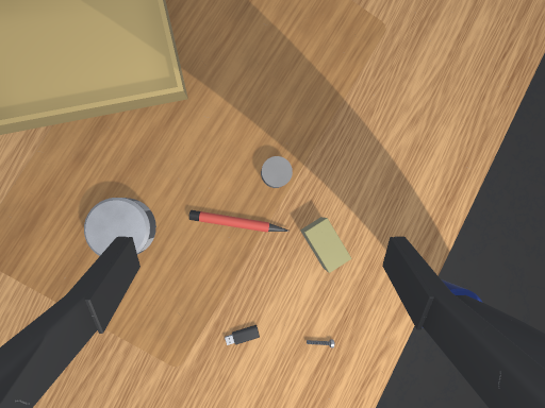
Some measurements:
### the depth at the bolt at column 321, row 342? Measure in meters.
0.431 meters

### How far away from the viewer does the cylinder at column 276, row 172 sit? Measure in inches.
16.1 inches

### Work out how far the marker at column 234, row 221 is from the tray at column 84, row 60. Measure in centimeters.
31.5 centimeters

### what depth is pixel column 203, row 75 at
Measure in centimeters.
42.5 centimeters

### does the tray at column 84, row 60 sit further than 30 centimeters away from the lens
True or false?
true

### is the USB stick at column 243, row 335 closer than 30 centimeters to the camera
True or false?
false

